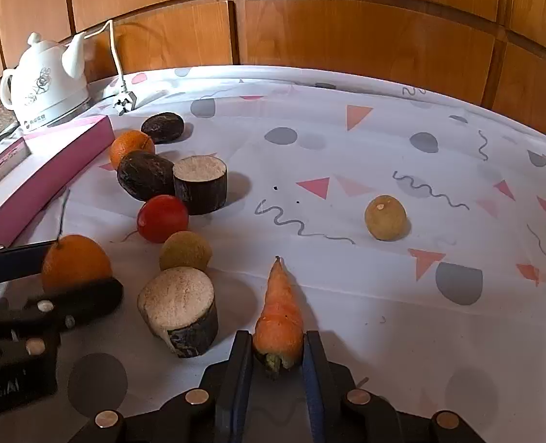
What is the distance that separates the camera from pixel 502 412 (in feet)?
0.272

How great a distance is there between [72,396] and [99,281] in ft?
0.186

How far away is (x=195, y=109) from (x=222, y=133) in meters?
0.059

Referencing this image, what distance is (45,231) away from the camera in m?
0.176

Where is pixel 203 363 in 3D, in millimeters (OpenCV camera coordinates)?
(-30, 59, 112)

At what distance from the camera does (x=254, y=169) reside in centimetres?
23.3

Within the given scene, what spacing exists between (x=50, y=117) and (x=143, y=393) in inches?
20.11

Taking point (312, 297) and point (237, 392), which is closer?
point (237, 392)

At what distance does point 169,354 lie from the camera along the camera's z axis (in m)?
0.115

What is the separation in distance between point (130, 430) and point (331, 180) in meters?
0.203

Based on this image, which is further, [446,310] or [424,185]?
[424,185]

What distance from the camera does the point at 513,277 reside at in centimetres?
14.3

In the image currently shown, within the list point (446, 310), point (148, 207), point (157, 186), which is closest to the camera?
point (446, 310)

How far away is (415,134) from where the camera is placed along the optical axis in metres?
0.263

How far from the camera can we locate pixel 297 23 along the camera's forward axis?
368 millimetres

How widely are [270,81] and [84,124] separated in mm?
260

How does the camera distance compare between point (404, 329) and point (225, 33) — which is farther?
point (225, 33)

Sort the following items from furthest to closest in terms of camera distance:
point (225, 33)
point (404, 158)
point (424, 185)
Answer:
point (225, 33) → point (404, 158) → point (424, 185)

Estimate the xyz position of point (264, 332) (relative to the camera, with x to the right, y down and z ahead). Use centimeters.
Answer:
(-0.4, 4.3, 10.9)

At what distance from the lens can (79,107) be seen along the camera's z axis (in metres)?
0.430

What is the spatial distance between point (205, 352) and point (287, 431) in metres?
0.049

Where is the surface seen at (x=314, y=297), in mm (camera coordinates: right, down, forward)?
(20, 36, 139)

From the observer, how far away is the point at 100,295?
0.119m
